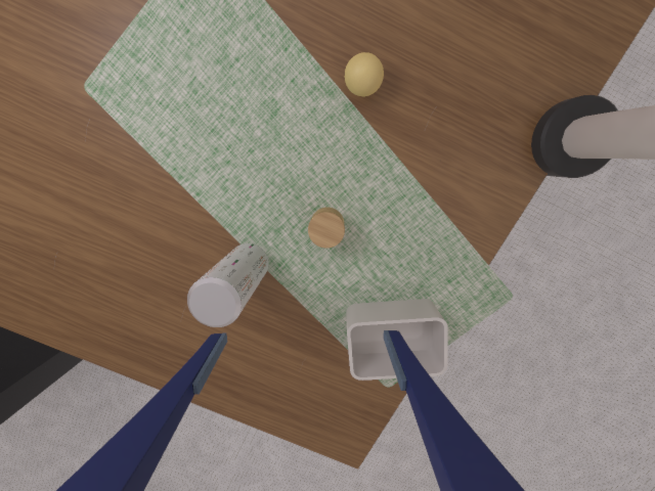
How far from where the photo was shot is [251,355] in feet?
1.560

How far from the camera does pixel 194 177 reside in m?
0.408

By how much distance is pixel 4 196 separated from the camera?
1.393 feet

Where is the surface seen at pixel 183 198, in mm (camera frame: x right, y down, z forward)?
(-187, -61, 417)

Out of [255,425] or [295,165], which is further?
[255,425]

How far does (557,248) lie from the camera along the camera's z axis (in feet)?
4.098

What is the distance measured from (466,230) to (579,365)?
4.690 feet

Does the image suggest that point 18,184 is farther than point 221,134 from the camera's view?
Yes

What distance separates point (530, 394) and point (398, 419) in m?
0.596

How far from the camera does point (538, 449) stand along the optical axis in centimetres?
150.3

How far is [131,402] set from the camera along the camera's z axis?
1.511 meters

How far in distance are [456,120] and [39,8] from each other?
19.60 inches

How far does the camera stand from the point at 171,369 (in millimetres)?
487

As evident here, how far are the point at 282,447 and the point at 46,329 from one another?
138.8 centimetres

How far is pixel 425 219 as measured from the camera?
1.353 ft

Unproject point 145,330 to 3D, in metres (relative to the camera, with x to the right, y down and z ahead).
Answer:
(-0.267, 0.126, 0.470)

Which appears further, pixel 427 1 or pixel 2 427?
pixel 2 427
